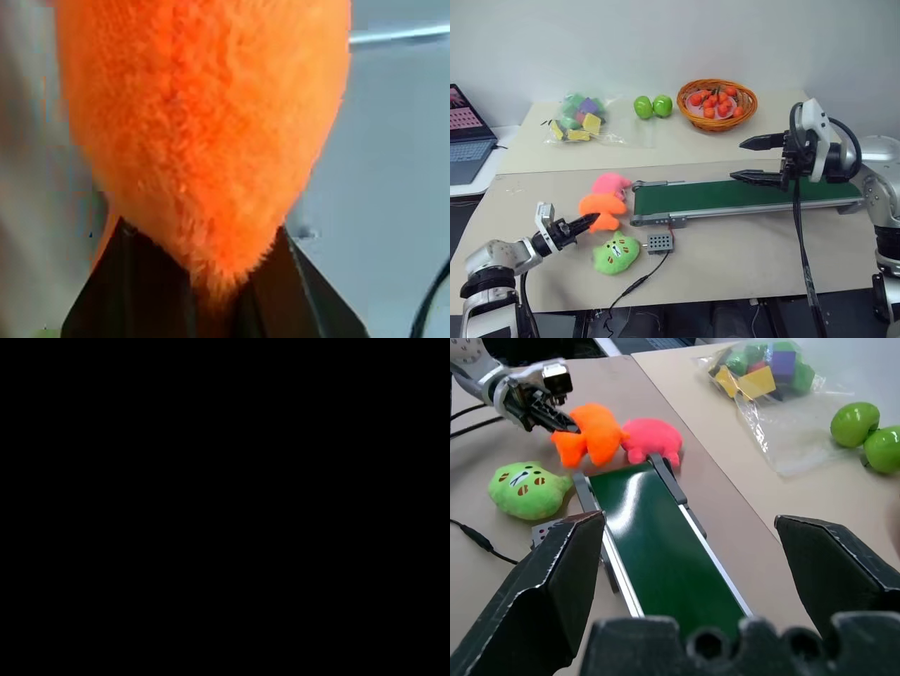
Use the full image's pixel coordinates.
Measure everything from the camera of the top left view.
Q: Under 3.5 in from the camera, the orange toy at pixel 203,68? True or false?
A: True.
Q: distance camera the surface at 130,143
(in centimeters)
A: Depth: 6.2 cm.
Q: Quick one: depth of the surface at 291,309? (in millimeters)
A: That's 66 mm.
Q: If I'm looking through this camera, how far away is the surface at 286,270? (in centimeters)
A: It's roughly 7.1 cm from the lens.
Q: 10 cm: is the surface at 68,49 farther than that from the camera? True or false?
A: False.
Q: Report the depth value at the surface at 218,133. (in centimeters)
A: I'd say 6.1 cm.
